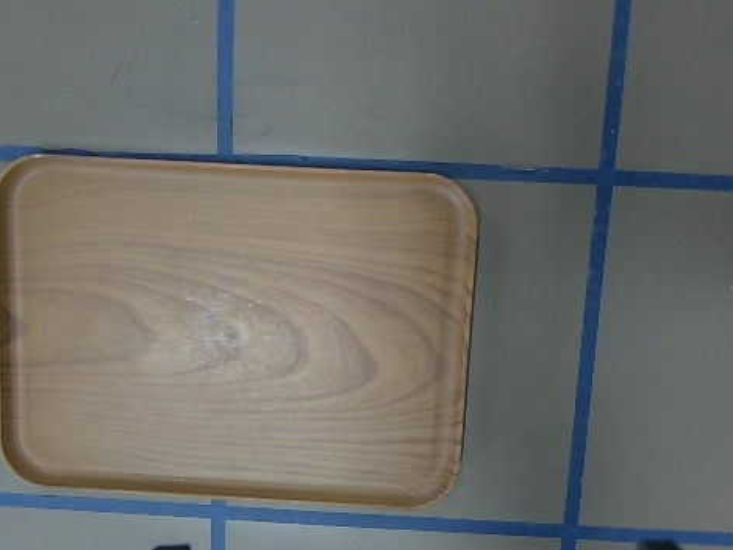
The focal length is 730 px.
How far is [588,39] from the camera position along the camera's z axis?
17.93 inches

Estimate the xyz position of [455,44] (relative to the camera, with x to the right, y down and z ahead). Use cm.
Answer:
(5.5, -14.3, 45.8)

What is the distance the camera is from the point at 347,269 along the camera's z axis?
0.476 meters

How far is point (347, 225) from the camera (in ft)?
1.550

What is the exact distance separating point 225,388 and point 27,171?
0.623 feet

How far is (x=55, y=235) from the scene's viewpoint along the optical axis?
47.6cm

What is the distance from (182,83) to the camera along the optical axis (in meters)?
0.464

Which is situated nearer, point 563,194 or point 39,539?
point 563,194

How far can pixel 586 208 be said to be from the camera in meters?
0.470

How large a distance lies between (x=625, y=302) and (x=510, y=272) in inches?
3.08

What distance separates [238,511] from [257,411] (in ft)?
0.243

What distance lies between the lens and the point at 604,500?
19.53 inches

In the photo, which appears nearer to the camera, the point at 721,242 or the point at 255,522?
the point at 721,242

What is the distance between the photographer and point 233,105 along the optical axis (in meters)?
0.466

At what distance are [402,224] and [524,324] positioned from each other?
0.104m

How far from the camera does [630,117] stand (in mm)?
462

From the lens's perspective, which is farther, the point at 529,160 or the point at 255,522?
the point at 255,522

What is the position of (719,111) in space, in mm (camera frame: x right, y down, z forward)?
(220, -102, 460)

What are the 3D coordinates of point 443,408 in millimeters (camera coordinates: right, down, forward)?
(51, 89, 486)

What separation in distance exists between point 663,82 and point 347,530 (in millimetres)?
359

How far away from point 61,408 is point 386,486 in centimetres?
22.7
